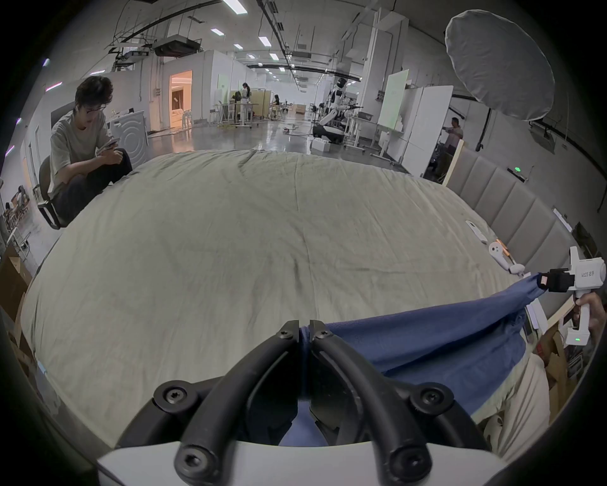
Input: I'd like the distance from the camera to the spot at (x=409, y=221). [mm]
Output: Approximately 508 mm
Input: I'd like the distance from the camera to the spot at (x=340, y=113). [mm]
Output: Approximately 3243 mm
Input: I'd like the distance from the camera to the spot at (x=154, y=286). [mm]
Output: Approximately 230 mm
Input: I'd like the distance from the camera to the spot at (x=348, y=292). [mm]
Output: Approximately 289 mm
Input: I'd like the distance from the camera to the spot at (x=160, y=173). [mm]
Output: Approximately 560 mm
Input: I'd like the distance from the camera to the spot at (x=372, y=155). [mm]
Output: Approximately 3427 mm
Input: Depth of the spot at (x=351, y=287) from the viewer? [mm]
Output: Approximately 297 mm
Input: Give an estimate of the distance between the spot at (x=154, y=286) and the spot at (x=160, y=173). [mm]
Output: Approximately 603 mm
